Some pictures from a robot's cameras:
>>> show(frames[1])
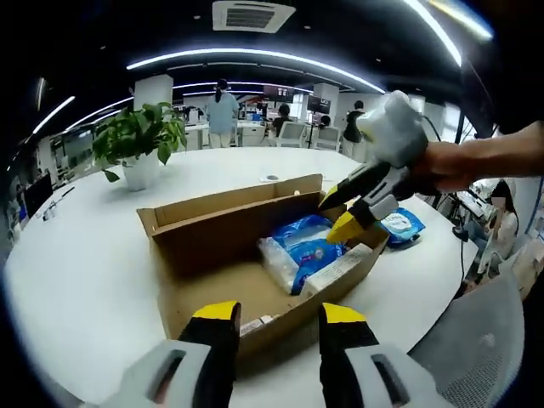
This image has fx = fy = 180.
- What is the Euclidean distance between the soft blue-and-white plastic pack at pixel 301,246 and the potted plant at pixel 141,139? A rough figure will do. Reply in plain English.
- roughly 0.52 m
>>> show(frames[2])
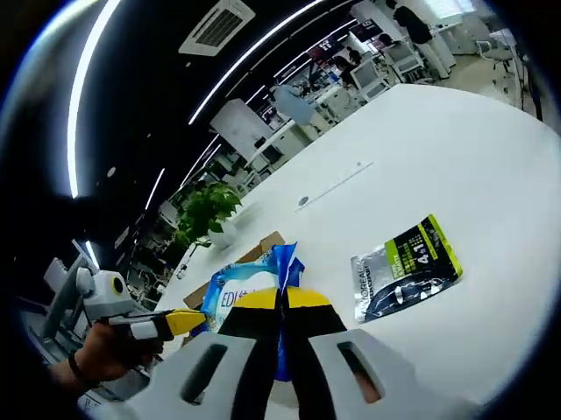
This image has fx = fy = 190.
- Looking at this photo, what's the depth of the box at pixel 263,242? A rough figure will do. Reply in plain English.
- It's about 0.36 m away.
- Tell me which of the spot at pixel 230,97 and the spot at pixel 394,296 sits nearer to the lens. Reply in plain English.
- Pretty sure it's the spot at pixel 394,296.
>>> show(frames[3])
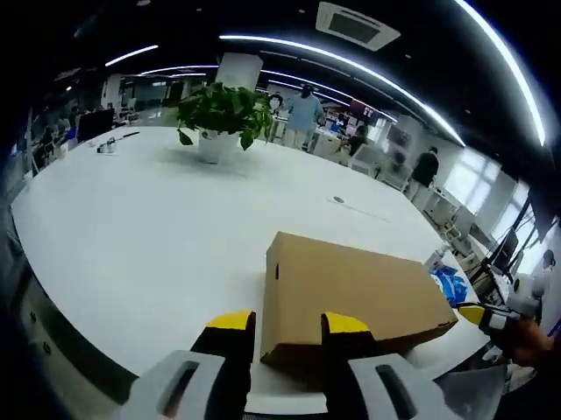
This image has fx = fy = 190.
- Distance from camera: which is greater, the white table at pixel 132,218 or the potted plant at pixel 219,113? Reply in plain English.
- The potted plant lies farther out.
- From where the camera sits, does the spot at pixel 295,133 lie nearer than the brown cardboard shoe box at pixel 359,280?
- No
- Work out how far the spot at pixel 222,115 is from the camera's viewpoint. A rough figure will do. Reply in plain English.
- Depth: 0.44 m.
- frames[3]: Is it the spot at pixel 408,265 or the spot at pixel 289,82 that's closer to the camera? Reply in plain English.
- I'd say the spot at pixel 408,265.
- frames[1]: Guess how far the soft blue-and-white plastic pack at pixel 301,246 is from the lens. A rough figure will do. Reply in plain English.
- 0.25 m.
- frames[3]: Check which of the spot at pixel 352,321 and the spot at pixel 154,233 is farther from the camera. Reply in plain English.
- Looks like the spot at pixel 154,233.
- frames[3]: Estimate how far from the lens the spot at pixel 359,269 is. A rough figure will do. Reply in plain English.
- About 0.22 m from the camera.
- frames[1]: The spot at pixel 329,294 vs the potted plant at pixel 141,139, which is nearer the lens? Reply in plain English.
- Closer: the spot at pixel 329,294
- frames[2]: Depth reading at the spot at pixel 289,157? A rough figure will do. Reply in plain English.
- Approximately 3.33 m.
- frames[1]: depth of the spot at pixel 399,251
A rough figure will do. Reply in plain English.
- The camera is 0.34 m from the spot at pixel 399,251.
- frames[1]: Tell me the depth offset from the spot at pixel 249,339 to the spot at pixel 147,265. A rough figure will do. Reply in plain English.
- That's about 0.12 m.
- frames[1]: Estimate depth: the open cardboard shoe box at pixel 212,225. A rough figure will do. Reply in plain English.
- About 0.23 m.
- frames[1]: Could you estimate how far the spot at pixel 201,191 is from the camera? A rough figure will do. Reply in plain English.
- 0.48 m.
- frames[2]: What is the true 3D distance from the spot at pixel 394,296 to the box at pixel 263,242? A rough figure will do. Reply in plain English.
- About 0.26 m, straight-line.
